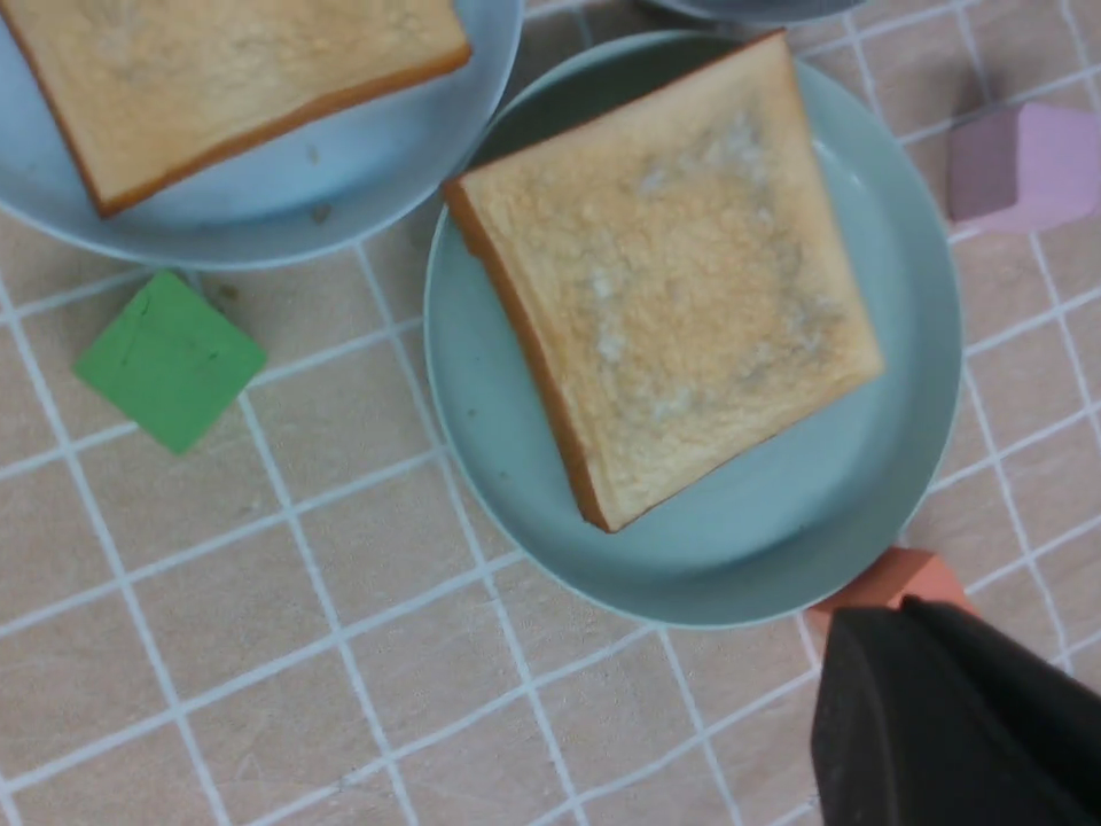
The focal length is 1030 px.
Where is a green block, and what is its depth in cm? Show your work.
Position in the image: (172, 359)
Endpoints: (117, 315), (224, 410)
Size in pixels = √((224 - 117)² + (410 - 315)²) = 143 px
Actual size ≈ 3.6 cm
Depth = focal length · actual size / size in pixels = 1030 · 3.6 / 143 = 25.9 cm
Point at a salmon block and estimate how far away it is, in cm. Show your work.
Position in the image: (900, 579)
Endpoints: (804, 616), (955, 575)
Size in pixels = √((955 - 804)² + (616 - 575)²) = 156 px
Actual size ≈ 4.9 cm
Depth = focal length · actual size / size in pixels = 1030 · 4.9 / 156 = 32.4 cm
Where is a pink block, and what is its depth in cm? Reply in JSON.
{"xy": [1025, 168], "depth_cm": 35.0}
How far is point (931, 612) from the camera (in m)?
0.11
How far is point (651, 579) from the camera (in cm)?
33.3
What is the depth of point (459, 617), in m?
0.32
